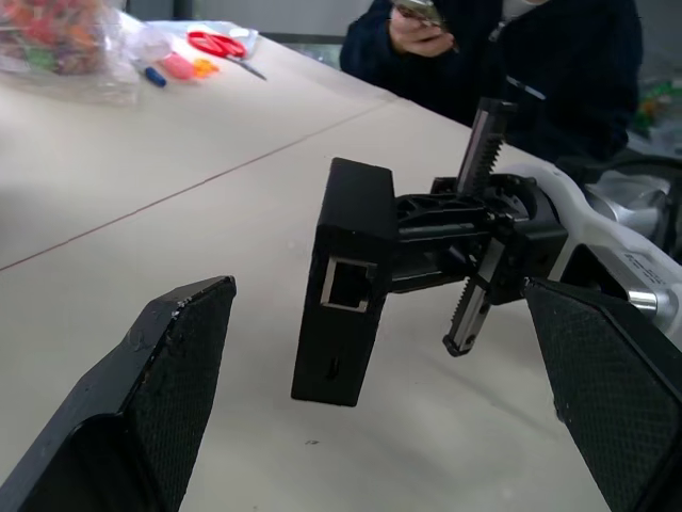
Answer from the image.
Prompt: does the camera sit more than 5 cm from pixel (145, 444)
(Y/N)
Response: Y

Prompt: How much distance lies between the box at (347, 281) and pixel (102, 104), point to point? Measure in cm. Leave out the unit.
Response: 42.4

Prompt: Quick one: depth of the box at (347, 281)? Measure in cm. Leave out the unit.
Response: 11.8

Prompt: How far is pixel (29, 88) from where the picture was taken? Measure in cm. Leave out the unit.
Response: 39.7

